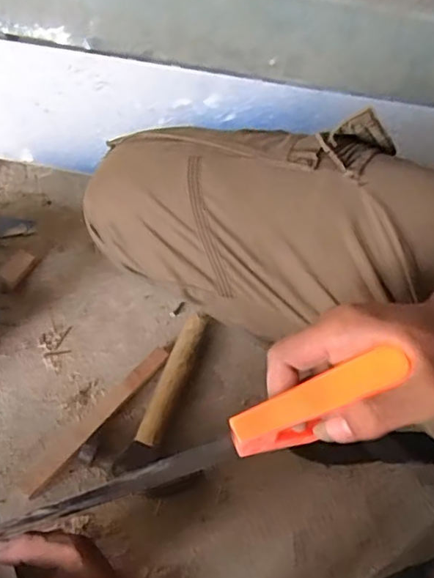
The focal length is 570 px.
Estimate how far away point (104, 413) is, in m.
0.631
